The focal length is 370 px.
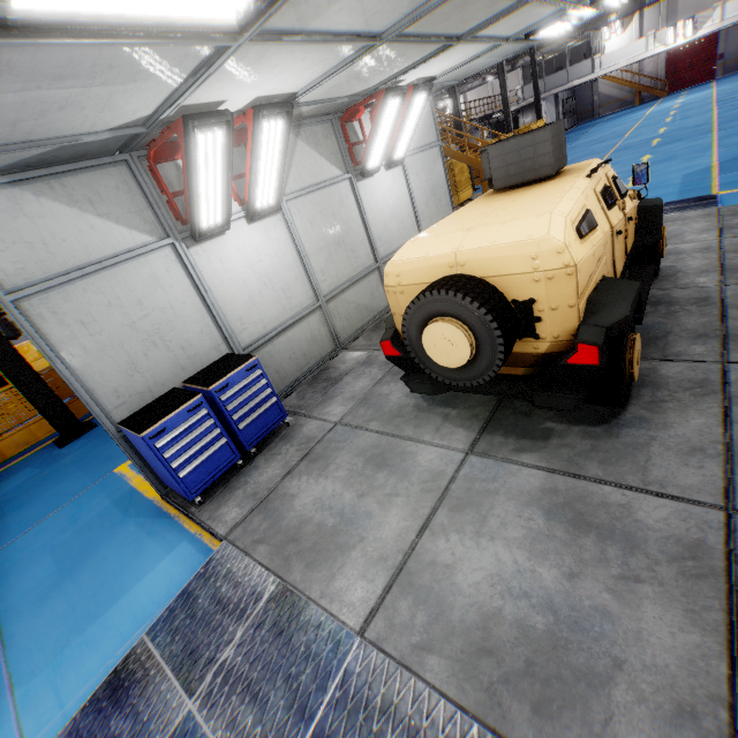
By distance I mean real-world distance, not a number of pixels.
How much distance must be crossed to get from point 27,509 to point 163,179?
6157 mm

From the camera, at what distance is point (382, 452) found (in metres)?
4.40

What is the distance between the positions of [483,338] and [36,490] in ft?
28.3

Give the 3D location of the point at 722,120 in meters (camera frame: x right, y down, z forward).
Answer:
(15.95, -11.22, 16.66)

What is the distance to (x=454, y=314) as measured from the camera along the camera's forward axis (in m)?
3.15

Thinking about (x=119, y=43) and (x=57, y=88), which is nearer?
(x=119, y=43)

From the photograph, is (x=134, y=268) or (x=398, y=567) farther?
(x=134, y=268)

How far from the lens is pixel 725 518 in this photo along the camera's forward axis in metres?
2.62

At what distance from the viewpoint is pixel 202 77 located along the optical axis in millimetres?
3205

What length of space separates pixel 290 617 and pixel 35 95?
14.3 feet

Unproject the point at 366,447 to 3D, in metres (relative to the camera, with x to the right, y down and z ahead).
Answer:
(-0.04, 0.98, 4.57)

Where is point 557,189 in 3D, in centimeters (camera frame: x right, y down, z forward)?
(193, -183, 377)

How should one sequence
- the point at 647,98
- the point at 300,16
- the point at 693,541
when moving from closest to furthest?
the point at 693,541
the point at 300,16
the point at 647,98

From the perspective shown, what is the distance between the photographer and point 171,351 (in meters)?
5.12

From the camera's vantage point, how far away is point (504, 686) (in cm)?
222

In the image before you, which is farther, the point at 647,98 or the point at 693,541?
the point at 647,98

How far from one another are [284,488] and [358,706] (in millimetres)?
2357

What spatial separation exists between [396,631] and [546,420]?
100 inches

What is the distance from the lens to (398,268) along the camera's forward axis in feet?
12.4

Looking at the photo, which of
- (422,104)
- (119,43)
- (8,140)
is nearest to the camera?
(119,43)

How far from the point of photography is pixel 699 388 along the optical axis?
370 centimetres

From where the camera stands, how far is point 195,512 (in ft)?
15.0

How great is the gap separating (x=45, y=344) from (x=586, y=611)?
5.58 metres
